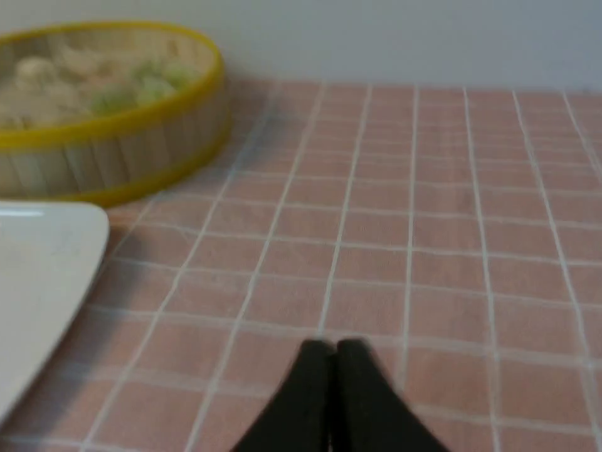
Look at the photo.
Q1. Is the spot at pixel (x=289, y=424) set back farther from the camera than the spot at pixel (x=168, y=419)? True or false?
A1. False.

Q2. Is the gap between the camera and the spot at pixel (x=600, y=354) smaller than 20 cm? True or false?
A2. False.

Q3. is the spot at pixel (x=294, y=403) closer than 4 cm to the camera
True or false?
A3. False.

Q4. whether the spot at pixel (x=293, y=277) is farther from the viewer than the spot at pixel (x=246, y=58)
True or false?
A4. False.

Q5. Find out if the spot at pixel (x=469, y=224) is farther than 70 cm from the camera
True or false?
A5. False.

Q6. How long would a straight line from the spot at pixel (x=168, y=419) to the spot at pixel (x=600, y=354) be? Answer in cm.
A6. Approximately 22.3 cm.

